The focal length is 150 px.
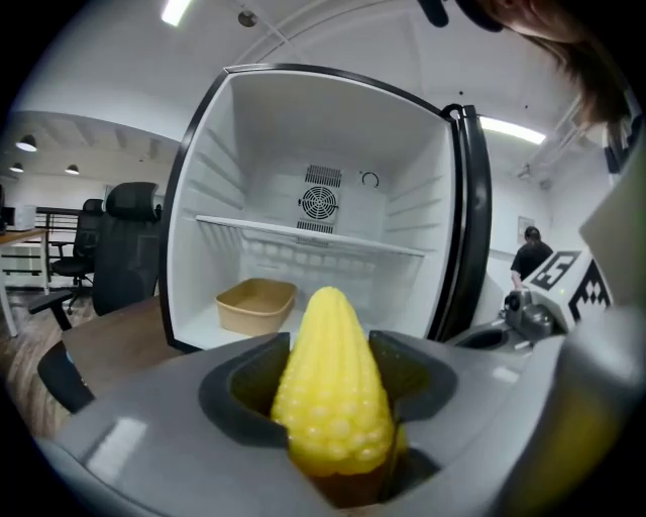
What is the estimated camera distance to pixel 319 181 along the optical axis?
36.5cm

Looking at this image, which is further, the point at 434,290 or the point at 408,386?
the point at 434,290

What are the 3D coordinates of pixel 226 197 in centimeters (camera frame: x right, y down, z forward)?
(-18.8, -11.5, 25.0)

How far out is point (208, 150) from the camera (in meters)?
0.166

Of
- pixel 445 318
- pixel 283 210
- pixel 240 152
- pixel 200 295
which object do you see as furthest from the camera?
pixel 283 210

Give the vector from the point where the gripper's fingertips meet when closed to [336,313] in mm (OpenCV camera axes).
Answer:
(1, -9, 7)

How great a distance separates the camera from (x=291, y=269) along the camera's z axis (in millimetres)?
377

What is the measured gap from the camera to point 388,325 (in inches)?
11.35

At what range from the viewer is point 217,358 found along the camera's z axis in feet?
0.198

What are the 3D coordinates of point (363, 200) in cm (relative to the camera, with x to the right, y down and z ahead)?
(10.2, -15.2, 38.1)

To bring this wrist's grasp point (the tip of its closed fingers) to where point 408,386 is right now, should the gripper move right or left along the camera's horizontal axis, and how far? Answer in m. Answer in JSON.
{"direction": "right", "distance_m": 0.039}

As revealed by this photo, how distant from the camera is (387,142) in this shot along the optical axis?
274 mm

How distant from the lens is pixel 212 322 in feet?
0.678

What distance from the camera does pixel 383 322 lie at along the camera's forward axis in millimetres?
309

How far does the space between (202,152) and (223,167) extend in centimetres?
6.0

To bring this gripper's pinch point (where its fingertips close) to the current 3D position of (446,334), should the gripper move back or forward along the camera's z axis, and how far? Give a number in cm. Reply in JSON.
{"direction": "forward", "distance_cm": 6.4}

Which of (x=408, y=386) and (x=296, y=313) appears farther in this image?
(x=296, y=313)

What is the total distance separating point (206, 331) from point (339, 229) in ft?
1.142

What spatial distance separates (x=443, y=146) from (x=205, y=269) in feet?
1.503

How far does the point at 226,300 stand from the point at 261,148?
0.363 meters

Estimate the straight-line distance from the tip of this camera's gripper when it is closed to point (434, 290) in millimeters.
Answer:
177

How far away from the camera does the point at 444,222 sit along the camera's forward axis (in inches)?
7.58

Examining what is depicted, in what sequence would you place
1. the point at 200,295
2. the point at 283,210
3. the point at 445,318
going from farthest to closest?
the point at 283,210, the point at 200,295, the point at 445,318

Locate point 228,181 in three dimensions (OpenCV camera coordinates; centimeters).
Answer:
(-18.4, -14.6, 24.3)

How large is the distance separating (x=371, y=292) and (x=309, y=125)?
42.0cm

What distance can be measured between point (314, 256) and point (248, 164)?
275 mm

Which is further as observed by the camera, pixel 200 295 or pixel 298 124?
pixel 298 124
